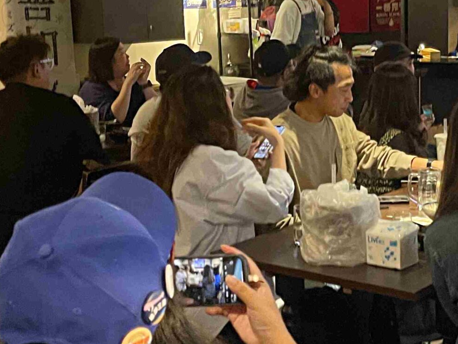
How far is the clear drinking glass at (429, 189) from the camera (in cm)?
314.8
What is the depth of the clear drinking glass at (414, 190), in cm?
330.2
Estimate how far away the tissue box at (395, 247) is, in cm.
253.9
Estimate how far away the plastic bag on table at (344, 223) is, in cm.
257.6
